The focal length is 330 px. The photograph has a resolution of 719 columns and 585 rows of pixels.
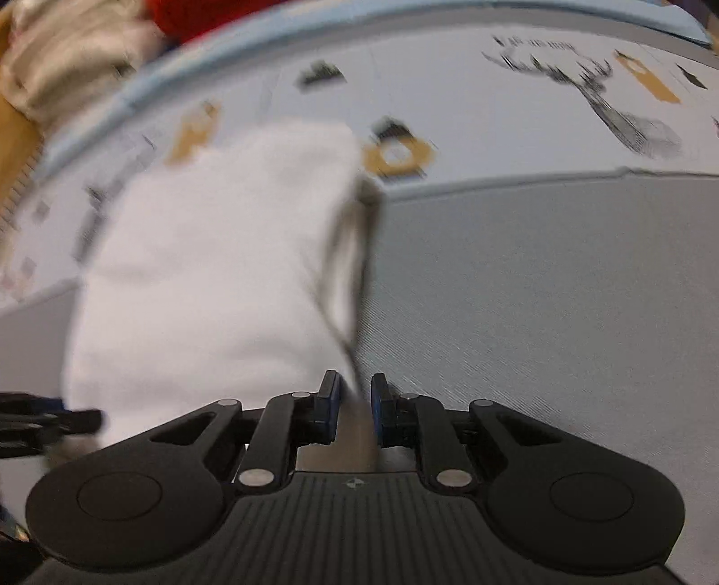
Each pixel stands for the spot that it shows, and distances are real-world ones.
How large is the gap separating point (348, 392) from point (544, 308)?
0.120 metres

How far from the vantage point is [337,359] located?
153 millimetres

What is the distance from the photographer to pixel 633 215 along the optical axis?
17.9cm

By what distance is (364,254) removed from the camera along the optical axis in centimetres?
21.3

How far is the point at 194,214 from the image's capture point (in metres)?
0.192

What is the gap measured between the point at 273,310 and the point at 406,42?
397 mm

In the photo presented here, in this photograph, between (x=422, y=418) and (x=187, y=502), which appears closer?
(x=187, y=502)

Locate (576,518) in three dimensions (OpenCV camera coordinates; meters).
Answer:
(0.038, 0.037, 0.040)

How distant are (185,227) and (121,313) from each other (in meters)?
0.074

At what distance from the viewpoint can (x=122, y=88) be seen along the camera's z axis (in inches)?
20.37

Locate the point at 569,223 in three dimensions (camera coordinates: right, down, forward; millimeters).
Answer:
(143, -52, 189)

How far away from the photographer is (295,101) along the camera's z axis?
318 millimetres

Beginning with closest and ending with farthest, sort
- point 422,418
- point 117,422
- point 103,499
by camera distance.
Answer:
point 103,499, point 422,418, point 117,422

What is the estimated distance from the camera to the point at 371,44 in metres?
0.350

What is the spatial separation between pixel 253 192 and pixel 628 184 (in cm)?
27.7

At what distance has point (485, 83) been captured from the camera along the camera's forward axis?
268 mm

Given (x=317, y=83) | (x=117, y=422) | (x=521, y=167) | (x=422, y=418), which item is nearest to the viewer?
(x=422, y=418)

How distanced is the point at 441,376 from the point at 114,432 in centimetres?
21.7

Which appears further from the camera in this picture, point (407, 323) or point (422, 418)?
point (407, 323)

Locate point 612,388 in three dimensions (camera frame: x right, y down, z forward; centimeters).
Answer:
(14.3, 4.8, 14.3)

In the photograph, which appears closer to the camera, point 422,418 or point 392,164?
point 422,418

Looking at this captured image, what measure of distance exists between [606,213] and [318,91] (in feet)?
1.003

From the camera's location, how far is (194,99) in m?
0.398
